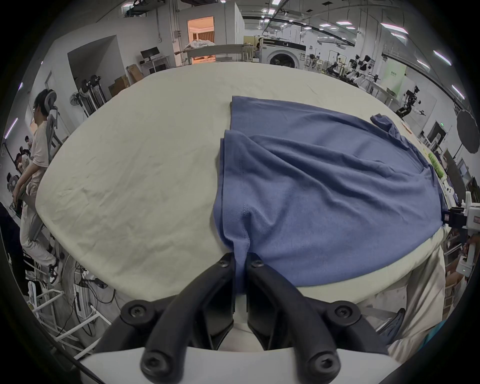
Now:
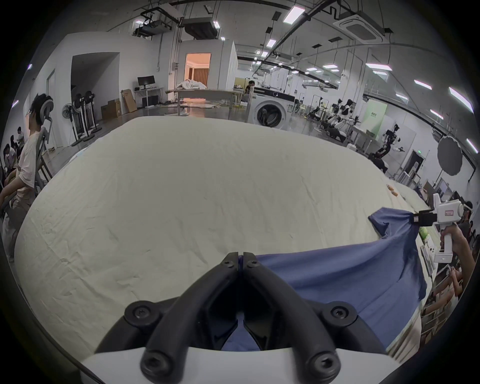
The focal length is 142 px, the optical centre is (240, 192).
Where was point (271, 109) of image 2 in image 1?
[284, 59]
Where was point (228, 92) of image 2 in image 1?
[238, 45]
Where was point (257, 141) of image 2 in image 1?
[268, 70]
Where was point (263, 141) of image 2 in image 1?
[273, 70]
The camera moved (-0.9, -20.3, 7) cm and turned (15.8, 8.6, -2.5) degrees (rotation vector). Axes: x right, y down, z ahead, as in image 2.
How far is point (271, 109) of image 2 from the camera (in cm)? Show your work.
In image 1: (284, 59)
Lens distortion: too large to triangulate
Estimated depth ≈ 176.0 cm
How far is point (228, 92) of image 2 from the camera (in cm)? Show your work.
In image 1: (238, 45)
Lens distortion: too large to triangulate
Estimated depth ≈ 150.1 cm
